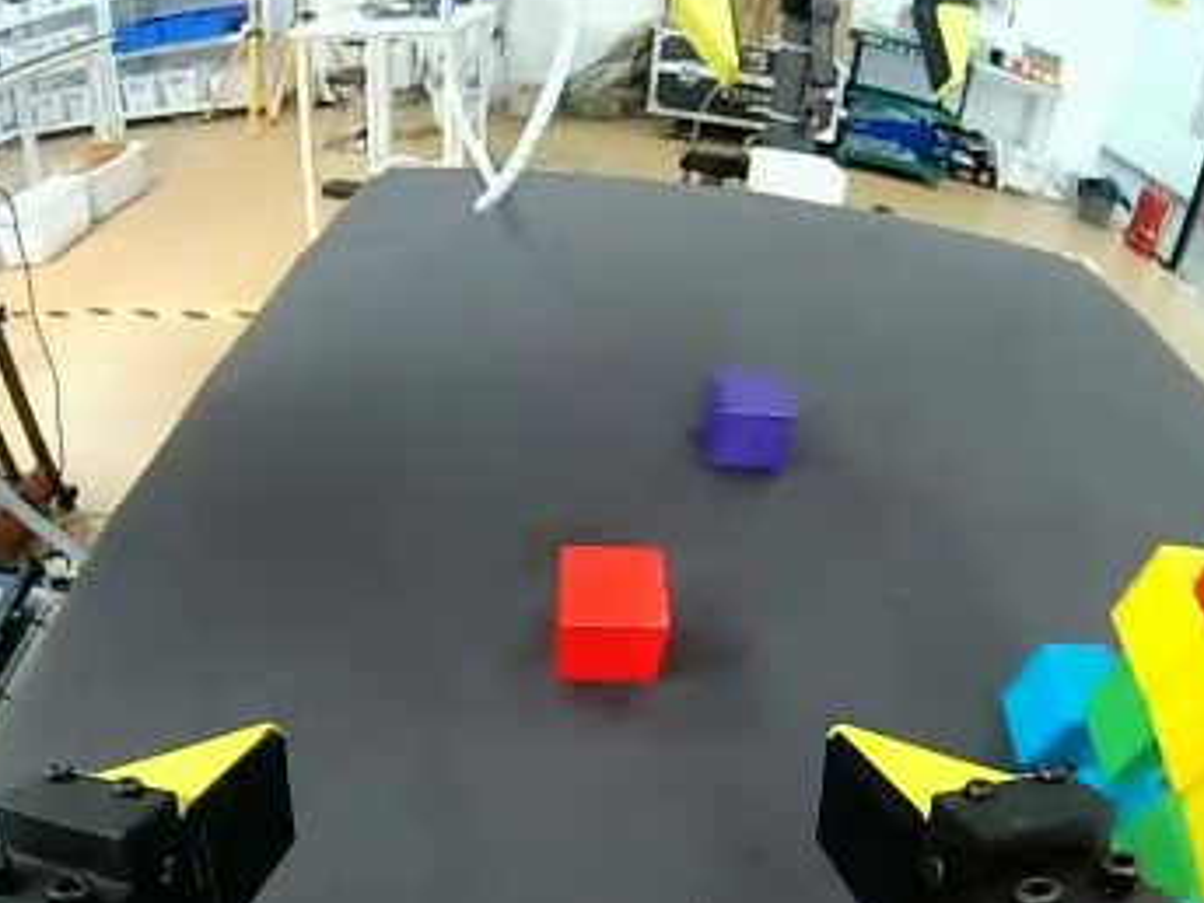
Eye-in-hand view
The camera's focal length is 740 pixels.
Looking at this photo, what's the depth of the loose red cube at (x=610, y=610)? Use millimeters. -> About 205 mm from the camera.
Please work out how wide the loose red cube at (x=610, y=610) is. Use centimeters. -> Something like 3.2 cm.
